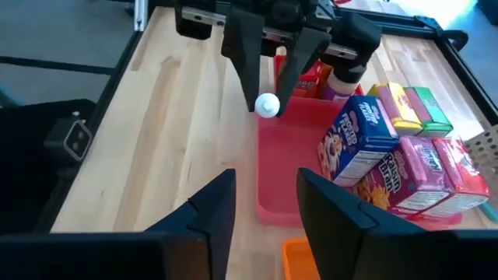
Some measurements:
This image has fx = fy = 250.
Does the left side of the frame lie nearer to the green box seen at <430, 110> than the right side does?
No.

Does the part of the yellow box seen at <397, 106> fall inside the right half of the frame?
Yes.

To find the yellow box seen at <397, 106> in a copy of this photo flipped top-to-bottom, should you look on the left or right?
Right.

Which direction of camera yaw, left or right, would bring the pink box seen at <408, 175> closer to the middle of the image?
Right.

